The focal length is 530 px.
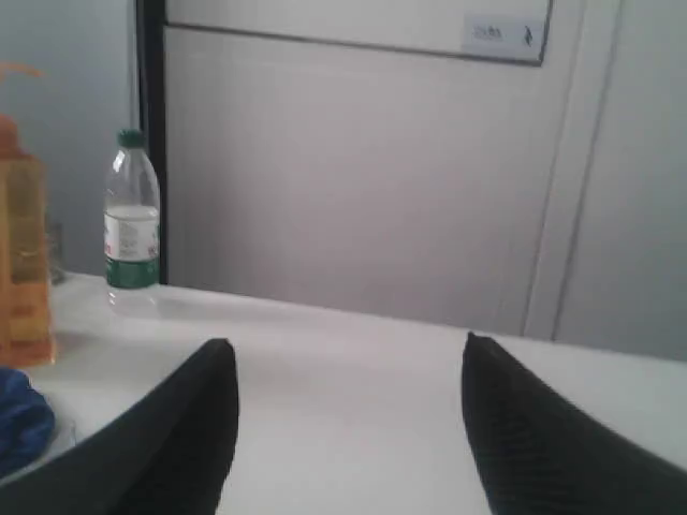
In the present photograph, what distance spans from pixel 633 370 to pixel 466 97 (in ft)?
1.599

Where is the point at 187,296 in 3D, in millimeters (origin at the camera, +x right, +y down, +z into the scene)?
(-223, 91, 766)

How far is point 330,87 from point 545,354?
1.879 feet

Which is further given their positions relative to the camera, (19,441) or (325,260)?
(325,260)

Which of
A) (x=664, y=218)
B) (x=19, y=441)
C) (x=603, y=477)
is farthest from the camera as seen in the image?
(x=664, y=218)

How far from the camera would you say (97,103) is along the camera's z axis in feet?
3.178

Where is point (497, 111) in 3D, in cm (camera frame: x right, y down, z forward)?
(26.0, -20.5, 88.6)

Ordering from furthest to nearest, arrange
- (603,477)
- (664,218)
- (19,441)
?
(664,218) → (19,441) → (603,477)

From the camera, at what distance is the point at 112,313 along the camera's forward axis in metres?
0.676

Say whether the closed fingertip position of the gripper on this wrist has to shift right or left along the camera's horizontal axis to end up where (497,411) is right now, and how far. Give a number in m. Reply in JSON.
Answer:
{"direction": "right", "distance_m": 0.027}

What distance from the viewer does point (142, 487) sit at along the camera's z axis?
6.8cm

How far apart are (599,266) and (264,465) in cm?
69.8

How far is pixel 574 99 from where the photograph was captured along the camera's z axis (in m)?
0.855

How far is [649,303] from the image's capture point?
2.935ft

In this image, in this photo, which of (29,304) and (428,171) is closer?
(29,304)

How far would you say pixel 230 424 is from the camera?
0.113 metres

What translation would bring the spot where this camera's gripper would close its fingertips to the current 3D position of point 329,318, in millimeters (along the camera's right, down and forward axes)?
(-19, 86, 619)

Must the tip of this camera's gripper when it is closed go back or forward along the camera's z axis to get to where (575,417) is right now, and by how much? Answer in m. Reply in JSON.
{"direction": "back", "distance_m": 0.036}

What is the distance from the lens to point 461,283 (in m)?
0.959

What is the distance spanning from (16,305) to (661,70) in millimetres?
917

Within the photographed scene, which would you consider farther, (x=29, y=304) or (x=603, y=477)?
(x=29, y=304)

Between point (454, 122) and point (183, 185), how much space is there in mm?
535

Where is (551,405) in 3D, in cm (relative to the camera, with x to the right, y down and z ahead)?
(3.4, 2.8, 8.7)

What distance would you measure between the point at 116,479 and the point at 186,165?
1026 millimetres

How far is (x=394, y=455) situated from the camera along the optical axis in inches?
17.65

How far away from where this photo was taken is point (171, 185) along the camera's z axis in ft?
3.462

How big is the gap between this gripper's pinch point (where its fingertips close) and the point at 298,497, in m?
0.314
